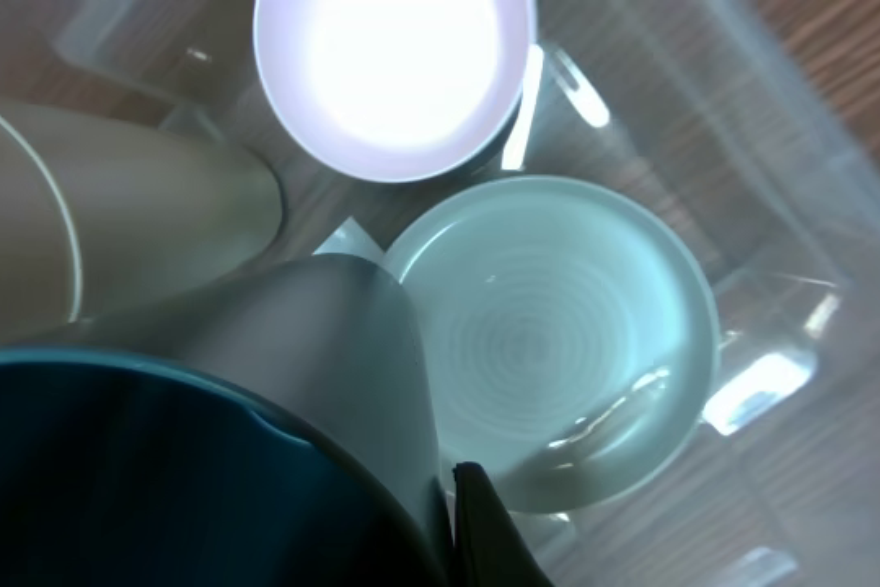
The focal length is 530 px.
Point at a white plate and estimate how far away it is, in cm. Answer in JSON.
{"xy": [551, 278], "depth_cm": 28.7}
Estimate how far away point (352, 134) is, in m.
0.236
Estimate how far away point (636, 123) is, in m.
0.283
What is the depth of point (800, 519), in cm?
32.2
